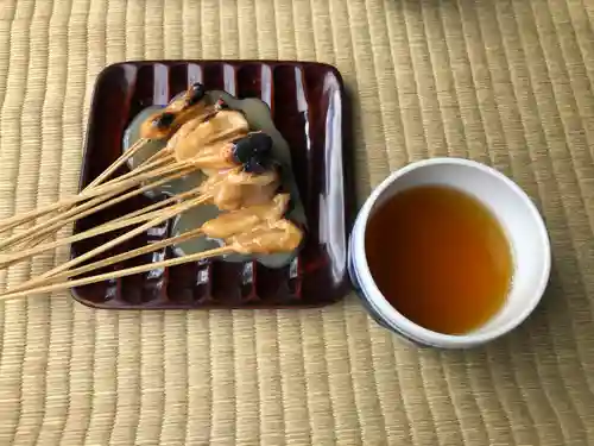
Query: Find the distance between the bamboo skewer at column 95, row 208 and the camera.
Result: 47.1 centimetres
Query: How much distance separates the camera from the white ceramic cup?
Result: 45.7 centimetres
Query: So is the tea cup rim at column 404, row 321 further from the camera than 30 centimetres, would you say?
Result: yes
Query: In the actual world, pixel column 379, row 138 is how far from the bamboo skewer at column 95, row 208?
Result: 14.7 centimetres
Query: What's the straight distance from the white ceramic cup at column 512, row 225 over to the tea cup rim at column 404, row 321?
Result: 7.2 centimetres
